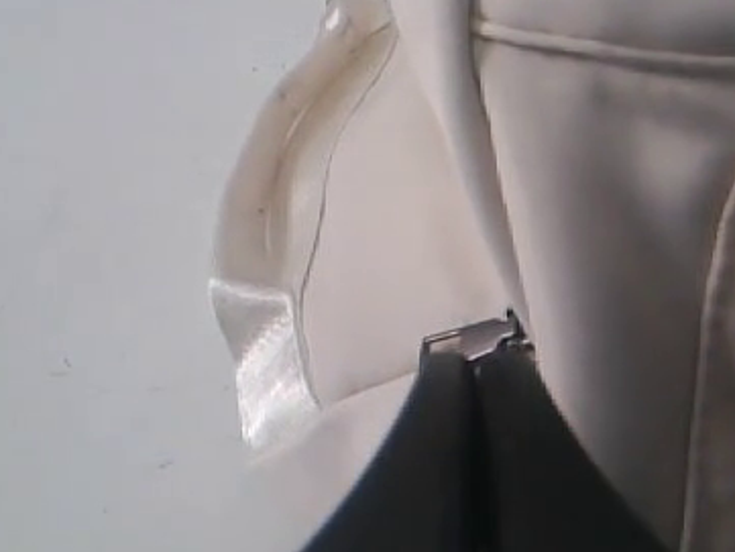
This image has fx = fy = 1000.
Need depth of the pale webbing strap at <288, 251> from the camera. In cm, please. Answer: 27.5
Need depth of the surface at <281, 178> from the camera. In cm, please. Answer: 30.2
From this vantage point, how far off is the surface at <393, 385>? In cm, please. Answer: 22.6
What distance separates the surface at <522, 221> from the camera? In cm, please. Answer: 13.1
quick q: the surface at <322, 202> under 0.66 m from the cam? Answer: yes
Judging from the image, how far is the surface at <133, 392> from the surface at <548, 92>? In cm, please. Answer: 20.0
